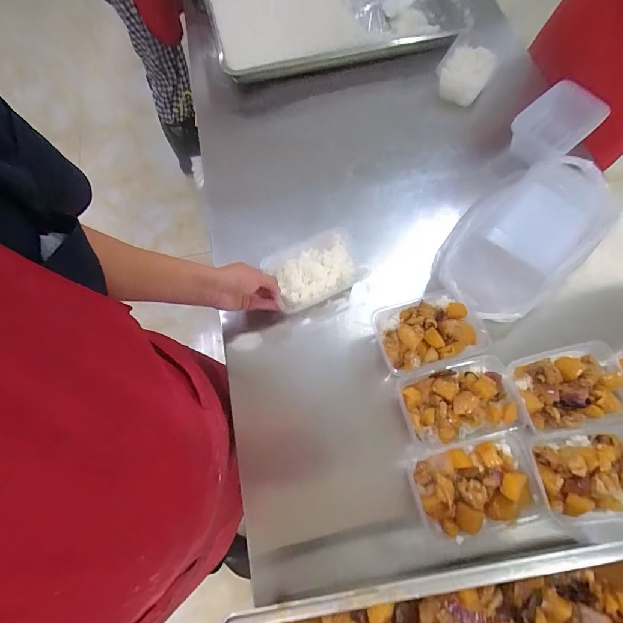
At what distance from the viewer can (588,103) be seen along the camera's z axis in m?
0.634

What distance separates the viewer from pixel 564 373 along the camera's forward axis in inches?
21.49

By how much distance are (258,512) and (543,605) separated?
1.657 feet

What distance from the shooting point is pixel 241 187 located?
1.159 metres

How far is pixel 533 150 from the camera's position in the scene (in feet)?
2.356

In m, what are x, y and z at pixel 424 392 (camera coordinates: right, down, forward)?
(0.171, 0.122, 0.557)

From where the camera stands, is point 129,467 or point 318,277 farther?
point 318,277

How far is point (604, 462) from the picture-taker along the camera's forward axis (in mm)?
493

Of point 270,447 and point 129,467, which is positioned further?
point 270,447

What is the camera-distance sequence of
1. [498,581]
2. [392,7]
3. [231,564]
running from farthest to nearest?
[231,564], [392,7], [498,581]

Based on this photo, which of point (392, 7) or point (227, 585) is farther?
point (227, 585)

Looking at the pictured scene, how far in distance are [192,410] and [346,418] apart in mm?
373

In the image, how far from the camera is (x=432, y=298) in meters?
0.613

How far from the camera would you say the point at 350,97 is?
0.849m

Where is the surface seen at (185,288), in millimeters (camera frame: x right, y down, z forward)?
(-174, -31, 509)

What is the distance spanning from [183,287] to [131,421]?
250mm

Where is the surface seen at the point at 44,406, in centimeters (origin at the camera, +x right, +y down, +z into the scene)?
(-16.0, 5.7, 22.1)

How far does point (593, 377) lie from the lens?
0.544 m

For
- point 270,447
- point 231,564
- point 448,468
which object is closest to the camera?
point 448,468

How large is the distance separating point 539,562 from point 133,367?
0.467 m

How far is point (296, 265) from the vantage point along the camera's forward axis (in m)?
0.651

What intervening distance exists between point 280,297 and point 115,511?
408 mm

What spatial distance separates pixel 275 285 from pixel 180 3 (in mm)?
1132
